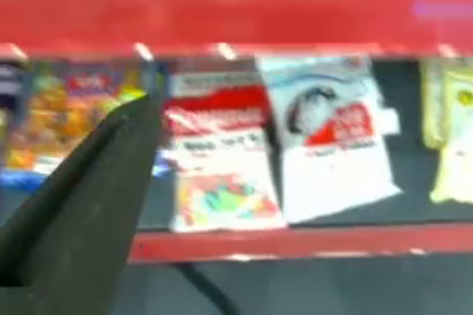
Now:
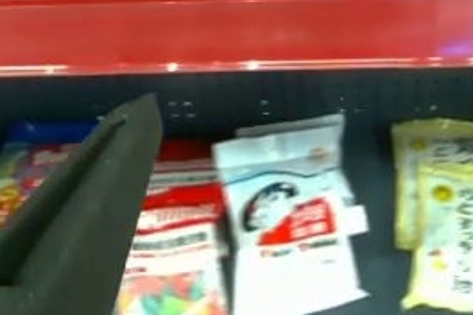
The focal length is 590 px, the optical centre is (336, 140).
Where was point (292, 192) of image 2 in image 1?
[332, 96]
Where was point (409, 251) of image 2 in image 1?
[436, 150]
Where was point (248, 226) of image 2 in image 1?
[293, 128]
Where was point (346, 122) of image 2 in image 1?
hidden
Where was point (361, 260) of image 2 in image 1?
[393, 158]
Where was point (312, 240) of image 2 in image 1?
[352, 142]
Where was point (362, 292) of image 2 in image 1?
[396, 188]
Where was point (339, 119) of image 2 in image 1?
hidden
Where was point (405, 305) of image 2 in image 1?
[434, 199]
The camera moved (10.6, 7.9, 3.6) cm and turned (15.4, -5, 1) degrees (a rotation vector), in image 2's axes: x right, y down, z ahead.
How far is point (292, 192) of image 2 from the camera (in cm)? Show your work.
Same point in image 1: (332, 96)
Lens distortion: small
With the camera's turn undone = (332, 96) rotated by (-15.4, 5, -1) degrees = (385, 256)
Parallax in x = 385 - 292 = 93 px
Pixels from centre = 385 - 336 = 49 px
Depth = (focal length * move right - pixels from centre * move ahead) / parallax = (590 * 10.6 - 49 * 3.6) / 93 = (6254 - 176.4) / 93 = 6077.6 / 93 = 65.4 cm
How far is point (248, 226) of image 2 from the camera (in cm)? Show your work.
Same point in image 1: (293, 128)
Lens distortion: small
With the camera's turn undone = (293, 128) rotated by (-15.4, 5, -1) degrees = (346, 290)
Parallax in x = 346 - 248 = 98 px
Pixels from centre = 346 - 336 = 10 px
Depth = (focal length * move right - pixels from centre * move ahead) / parallax = (590 * 10.6 - 10 * 3.6) / 98 = (6254 - 36) / 98 = 6218 / 98 = 63.4 cm
